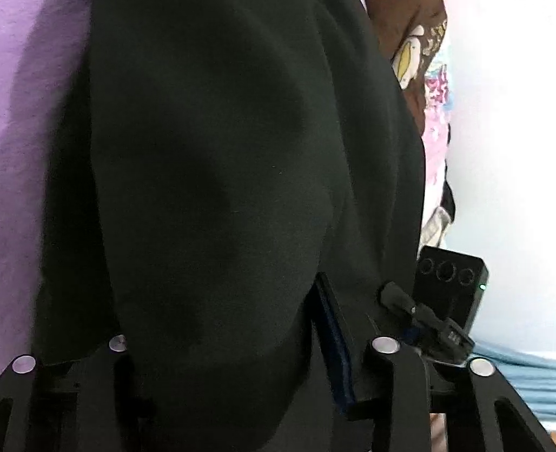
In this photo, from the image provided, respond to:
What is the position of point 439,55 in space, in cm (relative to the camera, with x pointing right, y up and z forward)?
(53.3, 53.1, 88.0)

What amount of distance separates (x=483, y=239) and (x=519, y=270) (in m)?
0.284

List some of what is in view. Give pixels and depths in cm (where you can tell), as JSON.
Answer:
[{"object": "large black garment", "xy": [224, 134]}, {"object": "brown cartoon cloth", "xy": [414, 37], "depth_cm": 66.6}]

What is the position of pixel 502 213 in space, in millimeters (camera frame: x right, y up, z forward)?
(996, 36, 1233)

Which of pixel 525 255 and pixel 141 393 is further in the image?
pixel 525 255

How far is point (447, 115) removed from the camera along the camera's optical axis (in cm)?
99.9

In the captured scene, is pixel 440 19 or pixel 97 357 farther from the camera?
pixel 440 19

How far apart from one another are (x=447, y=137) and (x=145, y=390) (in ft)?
4.056

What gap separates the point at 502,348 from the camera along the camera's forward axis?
5.235ft

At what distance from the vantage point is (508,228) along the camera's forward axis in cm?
125.4

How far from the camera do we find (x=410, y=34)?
662 millimetres

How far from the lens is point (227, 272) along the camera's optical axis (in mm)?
77

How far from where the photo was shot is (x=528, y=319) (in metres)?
1.441

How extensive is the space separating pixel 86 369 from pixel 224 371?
0.114 ft

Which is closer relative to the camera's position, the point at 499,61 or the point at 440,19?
the point at 440,19

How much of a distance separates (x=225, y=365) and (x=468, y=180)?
1.444 m

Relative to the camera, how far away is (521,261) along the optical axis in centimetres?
129.5

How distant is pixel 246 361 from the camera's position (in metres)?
0.077
